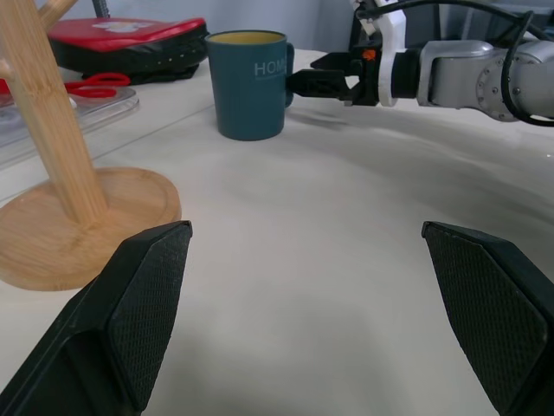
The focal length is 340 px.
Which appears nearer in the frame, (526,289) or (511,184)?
(526,289)

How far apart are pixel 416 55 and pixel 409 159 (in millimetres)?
98

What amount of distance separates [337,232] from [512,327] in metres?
0.181

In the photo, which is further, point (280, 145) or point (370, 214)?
point (280, 145)

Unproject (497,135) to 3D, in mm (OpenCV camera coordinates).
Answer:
(249, -83, 383)

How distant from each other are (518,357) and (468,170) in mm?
296

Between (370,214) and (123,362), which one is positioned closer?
(123,362)

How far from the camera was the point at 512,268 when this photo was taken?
0.068m

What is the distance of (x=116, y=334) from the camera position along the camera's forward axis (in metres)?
0.060

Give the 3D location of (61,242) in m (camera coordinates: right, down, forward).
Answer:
(-0.143, 0.022, 0.225)

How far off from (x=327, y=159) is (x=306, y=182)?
0.156 ft

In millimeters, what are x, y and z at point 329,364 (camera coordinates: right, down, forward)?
(25, 74, 163)

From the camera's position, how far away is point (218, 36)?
0.352 m

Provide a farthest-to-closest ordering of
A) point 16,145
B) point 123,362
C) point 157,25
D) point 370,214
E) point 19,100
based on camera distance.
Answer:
point 157,25
point 16,145
point 370,214
point 19,100
point 123,362

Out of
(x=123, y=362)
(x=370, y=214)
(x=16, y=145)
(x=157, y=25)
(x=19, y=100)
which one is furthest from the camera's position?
(x=157, y=25)

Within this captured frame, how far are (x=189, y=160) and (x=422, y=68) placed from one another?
0.239m

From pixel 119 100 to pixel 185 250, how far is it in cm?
39.3

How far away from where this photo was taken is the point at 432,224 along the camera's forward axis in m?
0.091

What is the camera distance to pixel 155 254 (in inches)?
3.03

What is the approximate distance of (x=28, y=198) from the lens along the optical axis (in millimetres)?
257

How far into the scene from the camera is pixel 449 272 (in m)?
0.088

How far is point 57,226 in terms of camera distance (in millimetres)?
237

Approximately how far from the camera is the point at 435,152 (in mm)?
349
